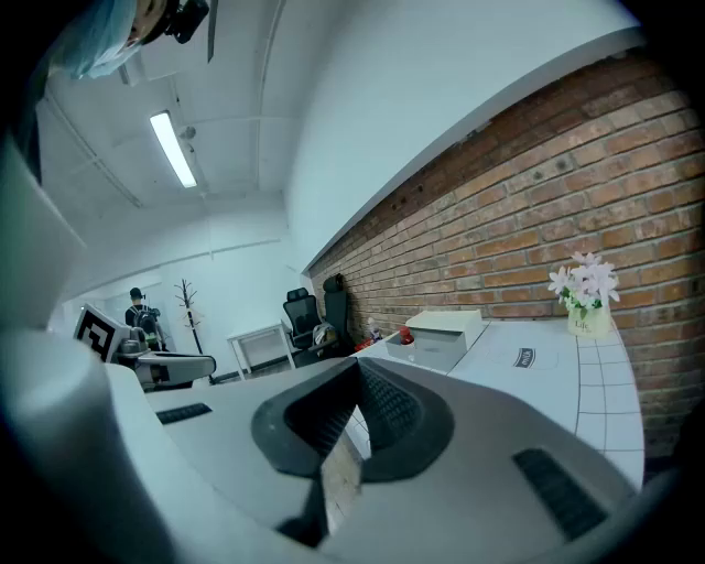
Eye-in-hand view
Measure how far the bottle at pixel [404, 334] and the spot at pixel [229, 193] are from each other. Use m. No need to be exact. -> 3.8 m
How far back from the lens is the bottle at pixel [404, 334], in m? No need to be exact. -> 0.5 m
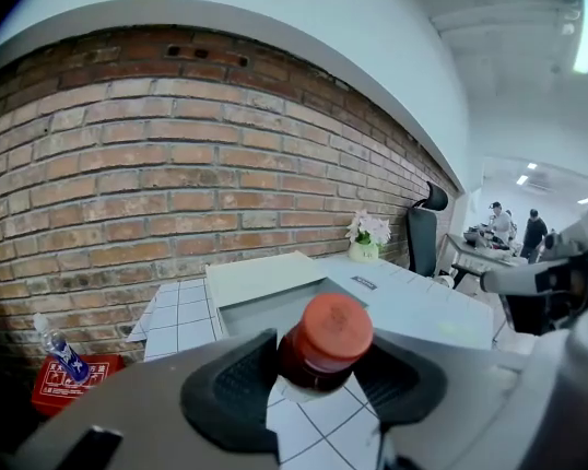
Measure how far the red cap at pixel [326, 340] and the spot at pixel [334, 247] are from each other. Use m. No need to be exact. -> 0.7 m
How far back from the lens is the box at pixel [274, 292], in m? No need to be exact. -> 0.3 m
